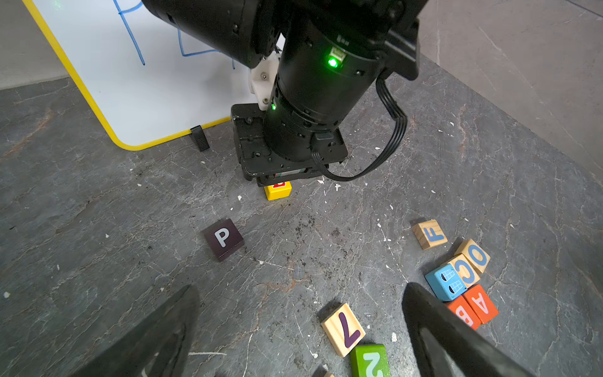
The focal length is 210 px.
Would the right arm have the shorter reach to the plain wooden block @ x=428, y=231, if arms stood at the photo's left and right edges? Yes
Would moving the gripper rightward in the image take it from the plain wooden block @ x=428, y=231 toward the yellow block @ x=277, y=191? No
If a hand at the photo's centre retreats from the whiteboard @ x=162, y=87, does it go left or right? Right
